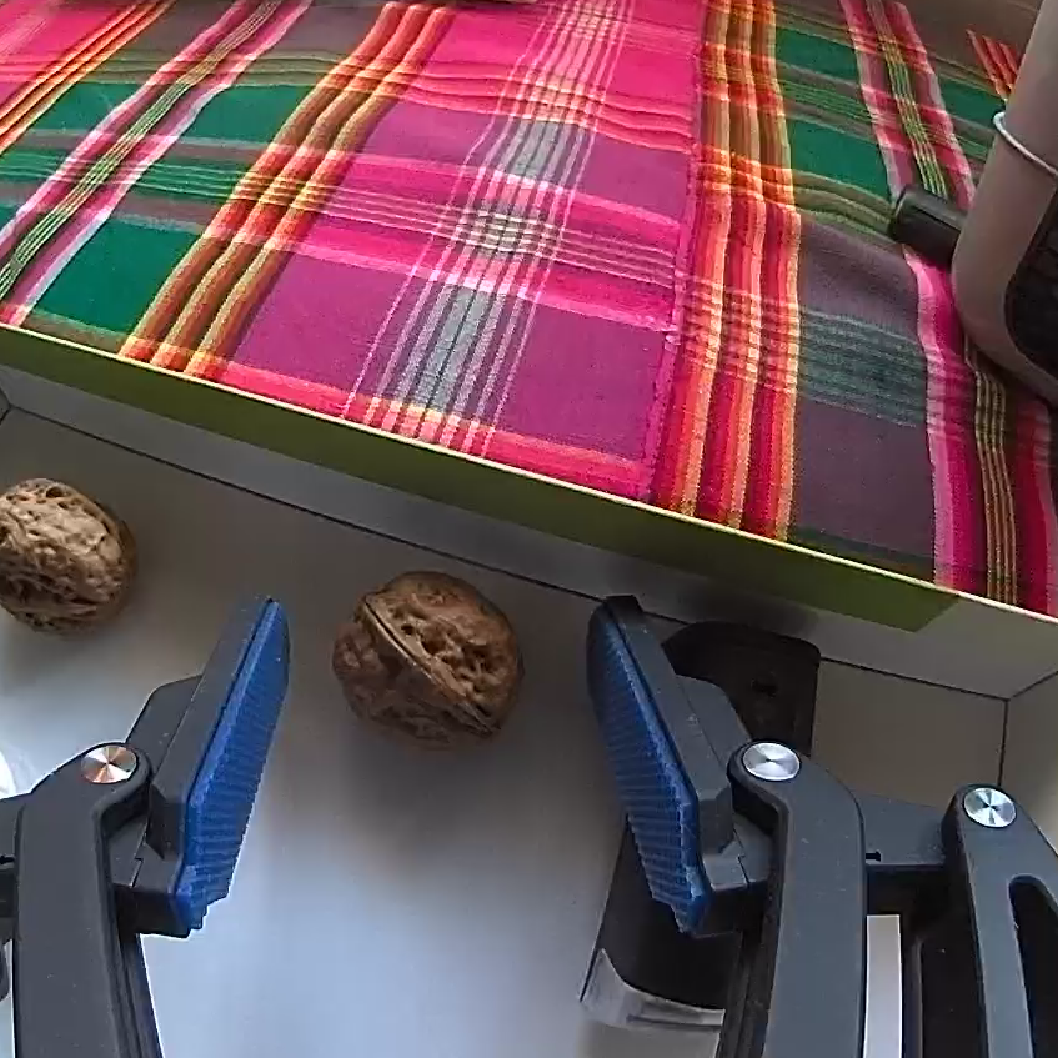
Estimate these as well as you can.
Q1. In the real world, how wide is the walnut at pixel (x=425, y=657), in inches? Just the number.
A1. 1.1

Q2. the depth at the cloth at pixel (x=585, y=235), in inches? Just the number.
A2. 7.7

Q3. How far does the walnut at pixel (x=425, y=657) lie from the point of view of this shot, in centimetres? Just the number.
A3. 11.0

